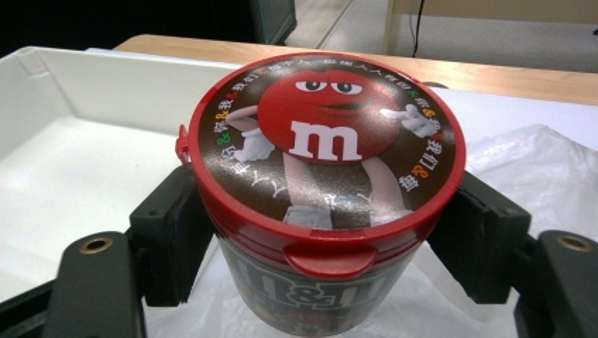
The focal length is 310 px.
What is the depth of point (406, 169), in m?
0.067
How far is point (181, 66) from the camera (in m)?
0.272
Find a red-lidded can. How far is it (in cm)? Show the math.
Pixel: (322, 144)
Edge pixels: (201, 102), (414, 252)
Size in pixels = sqrt((414 - 201)^2 + (252 - 102)^2) = 261 px
Physical size ≈ 6.3 cm
Distance from the camera = focal length * physical size / size in pixels = 310 * 6.3 / 261 = 7.5 cm
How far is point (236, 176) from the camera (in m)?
0.063
